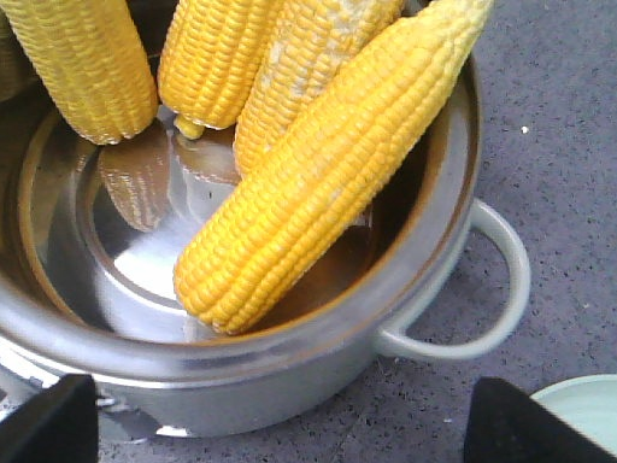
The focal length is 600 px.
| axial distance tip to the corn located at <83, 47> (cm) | 17.4 |
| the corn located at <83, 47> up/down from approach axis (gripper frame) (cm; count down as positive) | -6.7 |
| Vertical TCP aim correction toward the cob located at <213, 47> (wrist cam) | up |
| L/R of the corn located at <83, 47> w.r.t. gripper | left |
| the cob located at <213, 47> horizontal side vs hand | left |
